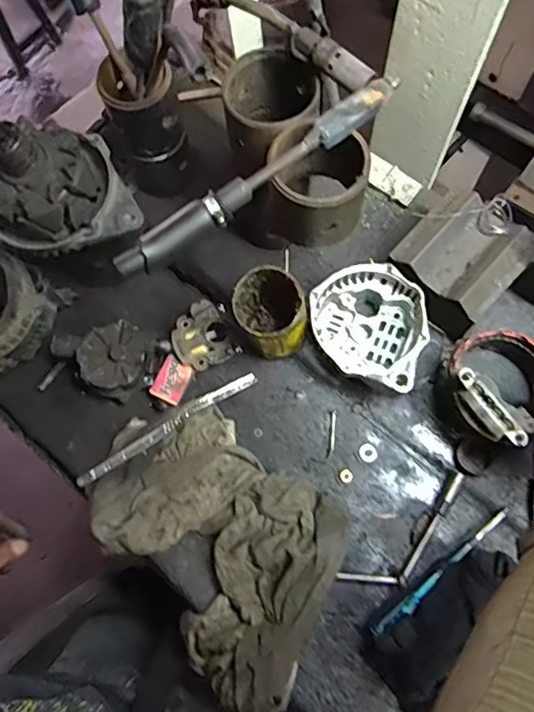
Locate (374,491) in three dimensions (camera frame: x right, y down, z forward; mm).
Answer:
(122, 154, 607)

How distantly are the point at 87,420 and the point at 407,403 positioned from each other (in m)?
0.385

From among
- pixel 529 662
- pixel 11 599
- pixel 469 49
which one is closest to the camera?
pixel 529 662

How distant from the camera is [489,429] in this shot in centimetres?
52.3

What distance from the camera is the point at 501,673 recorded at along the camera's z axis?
32.8 centimetres

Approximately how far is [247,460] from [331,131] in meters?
0.356

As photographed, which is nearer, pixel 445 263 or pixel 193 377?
pixel 445 263

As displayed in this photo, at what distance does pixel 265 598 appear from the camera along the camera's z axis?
21.76 inches

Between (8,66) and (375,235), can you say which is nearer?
(375,235)

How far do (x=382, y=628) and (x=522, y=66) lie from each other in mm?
948

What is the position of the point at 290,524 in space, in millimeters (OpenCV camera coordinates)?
(25, 179, 568)

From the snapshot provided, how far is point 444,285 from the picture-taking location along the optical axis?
589 mm

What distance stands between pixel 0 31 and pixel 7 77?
16.8 cm

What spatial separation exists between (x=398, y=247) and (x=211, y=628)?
1.514ft

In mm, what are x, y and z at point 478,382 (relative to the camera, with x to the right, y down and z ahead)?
(205, 26, 520)

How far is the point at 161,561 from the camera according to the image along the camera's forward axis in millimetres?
599

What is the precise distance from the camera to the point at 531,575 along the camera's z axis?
381 millimetres

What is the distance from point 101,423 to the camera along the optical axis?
0.649 metres

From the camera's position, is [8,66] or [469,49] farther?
[8,66]

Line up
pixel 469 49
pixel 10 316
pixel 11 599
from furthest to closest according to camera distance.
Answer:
1. pixel 11 599
2. pixel 469 49
3. pixel 10 316

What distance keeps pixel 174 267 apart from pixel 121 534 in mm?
335

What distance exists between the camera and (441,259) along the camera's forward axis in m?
0.595

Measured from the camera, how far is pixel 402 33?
70.2cm
